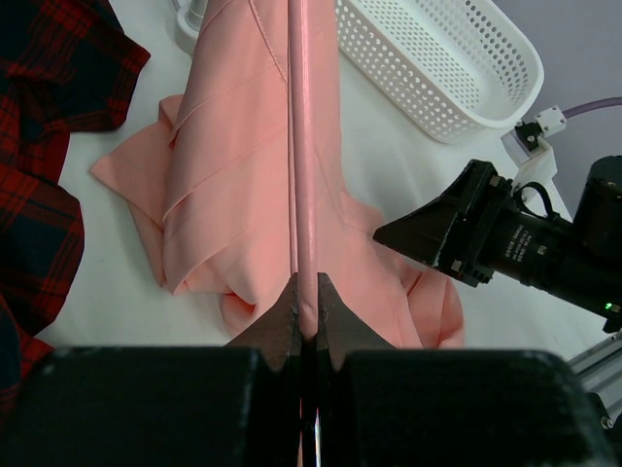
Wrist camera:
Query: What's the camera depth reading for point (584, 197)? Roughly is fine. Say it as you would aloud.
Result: Twenty-six centimetres.
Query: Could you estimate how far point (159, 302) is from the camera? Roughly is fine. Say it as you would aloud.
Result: Thirty-five centimetres.
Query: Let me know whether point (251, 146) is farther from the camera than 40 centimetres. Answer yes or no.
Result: No.
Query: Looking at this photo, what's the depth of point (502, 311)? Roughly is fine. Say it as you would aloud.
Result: Forty-nine centimetres.
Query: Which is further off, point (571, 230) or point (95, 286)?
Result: Point (95, 286).
